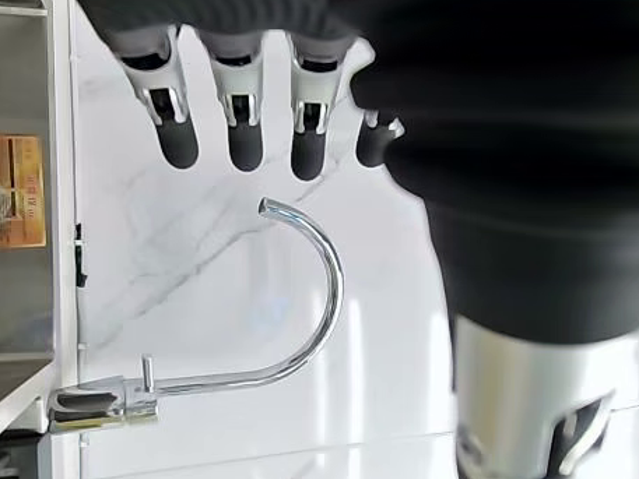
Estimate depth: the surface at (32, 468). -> 38.2 cm
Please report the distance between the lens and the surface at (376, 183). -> 64.7 cm
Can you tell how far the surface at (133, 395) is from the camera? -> 42.2 cm
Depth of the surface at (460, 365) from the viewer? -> 6.9 cm
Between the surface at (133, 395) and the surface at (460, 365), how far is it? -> 42.9 cm
